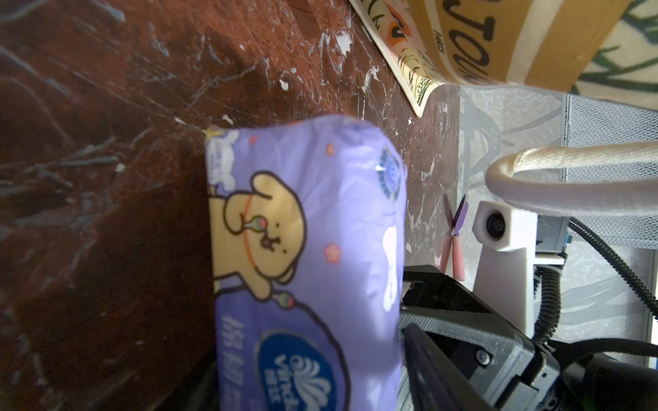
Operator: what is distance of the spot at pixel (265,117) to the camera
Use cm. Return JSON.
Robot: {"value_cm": 12.0}
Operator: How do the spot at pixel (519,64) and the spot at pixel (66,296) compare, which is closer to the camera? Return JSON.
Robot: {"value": "spot at pixel (66,296)"}
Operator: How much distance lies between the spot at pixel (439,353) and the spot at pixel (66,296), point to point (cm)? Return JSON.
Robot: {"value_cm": 11.4}
